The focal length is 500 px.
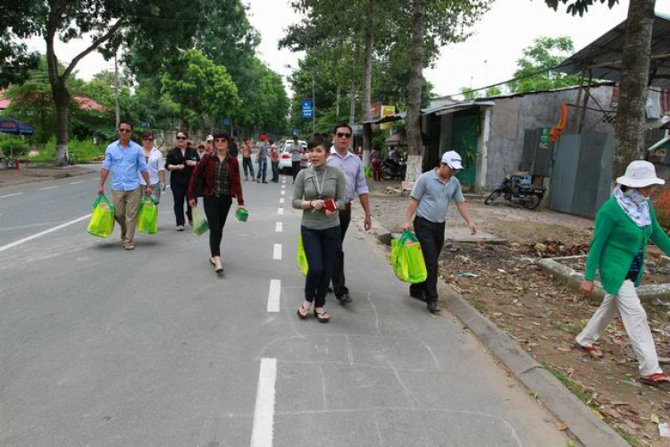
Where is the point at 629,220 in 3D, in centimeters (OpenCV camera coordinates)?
(222, -2, 377)

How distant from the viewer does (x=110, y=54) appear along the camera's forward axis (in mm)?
23703

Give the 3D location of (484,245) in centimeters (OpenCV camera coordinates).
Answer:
(259, 38, 865)

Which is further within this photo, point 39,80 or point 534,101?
point 39,80

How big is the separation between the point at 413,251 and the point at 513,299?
154 centimetres

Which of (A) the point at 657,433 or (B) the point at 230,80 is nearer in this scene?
(A) the point at 657,433

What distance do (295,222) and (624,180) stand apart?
7.67 meters

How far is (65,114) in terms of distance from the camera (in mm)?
24625

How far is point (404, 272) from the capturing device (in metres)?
5.28

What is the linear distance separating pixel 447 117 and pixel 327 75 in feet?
40.8

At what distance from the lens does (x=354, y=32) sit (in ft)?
79.8

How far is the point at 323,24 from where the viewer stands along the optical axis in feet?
80.1

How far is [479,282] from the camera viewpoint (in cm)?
657

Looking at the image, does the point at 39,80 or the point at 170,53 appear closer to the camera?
the point at 170,53

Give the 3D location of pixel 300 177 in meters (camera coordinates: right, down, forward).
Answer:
(-0.32, -0.43, 4.68)

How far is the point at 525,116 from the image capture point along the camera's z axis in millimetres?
17250

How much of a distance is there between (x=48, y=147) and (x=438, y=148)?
77.4 ft

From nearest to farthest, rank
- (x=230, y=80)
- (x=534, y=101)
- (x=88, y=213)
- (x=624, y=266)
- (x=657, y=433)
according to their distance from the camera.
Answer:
1. (x=657, y=433)
2. (x=624, y=266)
3. (x=88, y=213)
4. (x=534, y=101)
5. (x=230, y=80)

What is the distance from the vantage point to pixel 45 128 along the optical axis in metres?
34.8

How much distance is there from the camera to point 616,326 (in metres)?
5.18

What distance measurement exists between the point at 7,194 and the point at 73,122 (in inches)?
1012

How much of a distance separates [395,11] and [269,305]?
20751mm

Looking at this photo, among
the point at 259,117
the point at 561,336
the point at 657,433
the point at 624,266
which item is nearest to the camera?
the point at 657,433
